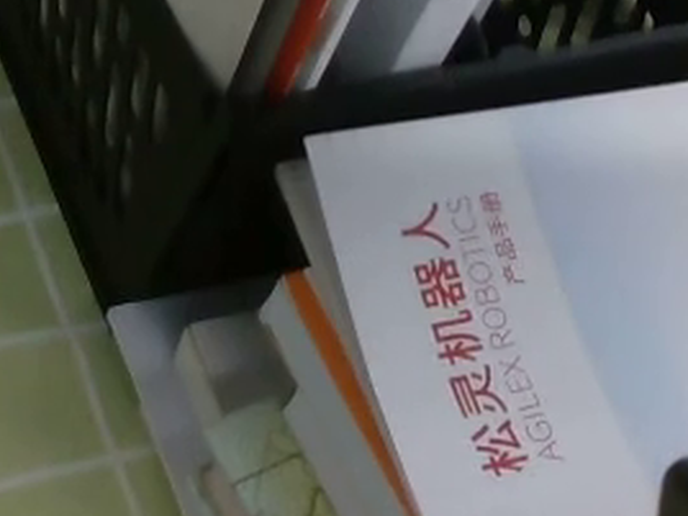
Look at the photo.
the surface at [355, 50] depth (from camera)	388 millimetres
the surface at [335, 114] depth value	389 millimetres
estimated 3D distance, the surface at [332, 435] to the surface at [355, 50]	95 millimetres
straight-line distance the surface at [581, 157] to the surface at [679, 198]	28 millimetres
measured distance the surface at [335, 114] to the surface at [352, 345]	62 millimetres
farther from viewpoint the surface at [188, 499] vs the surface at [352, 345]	the surface at [188, 499]
